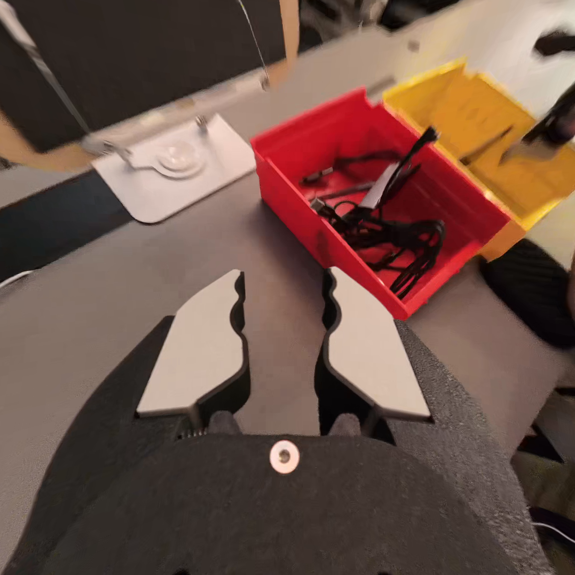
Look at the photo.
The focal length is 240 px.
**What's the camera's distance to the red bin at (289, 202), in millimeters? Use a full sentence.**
From the lens, the red bin at (289, 202) is about 318 millimeters away.

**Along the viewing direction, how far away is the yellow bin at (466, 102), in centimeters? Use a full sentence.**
From the viewpoint of this photo, the yellow bin at (466, 102) is 45.2 centimeters away.

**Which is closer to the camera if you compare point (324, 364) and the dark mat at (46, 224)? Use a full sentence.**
Of point (324, 364) and the dark mat at (46, 224), the camera is closer to point (324, 364).

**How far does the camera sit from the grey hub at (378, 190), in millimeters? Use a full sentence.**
The grey hub at (378, 190) has a depth from the camera of 310 millimeters.

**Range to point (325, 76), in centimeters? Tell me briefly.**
Point (325, 76) appears at a camera distance of 52.2 centimeters.

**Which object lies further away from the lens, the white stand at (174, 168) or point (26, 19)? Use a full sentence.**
Checking the white stand at (174, 168) against point (26, 19), the farther from the camera turns out to be the white stand at (174, 168).

